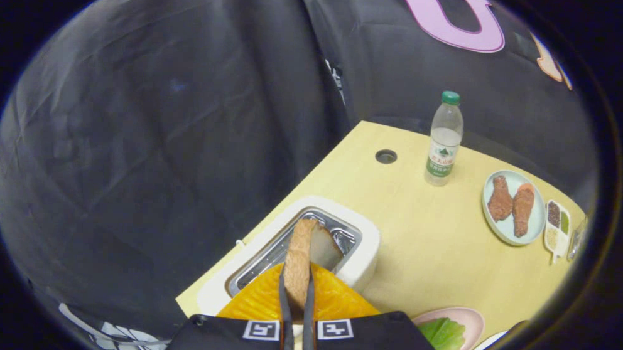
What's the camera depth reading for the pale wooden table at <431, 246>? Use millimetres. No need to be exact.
303 millimetres
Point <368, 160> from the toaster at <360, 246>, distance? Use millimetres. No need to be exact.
363 millimetres
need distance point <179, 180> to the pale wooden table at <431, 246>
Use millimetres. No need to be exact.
592 millimetres
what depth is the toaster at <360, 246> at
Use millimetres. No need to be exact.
177 millimetres
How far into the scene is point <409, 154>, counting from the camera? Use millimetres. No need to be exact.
489 millimetres
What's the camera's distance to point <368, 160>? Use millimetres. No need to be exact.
506 millimetres
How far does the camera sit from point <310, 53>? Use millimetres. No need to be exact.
524 millimetres
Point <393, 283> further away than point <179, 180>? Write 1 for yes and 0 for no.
0
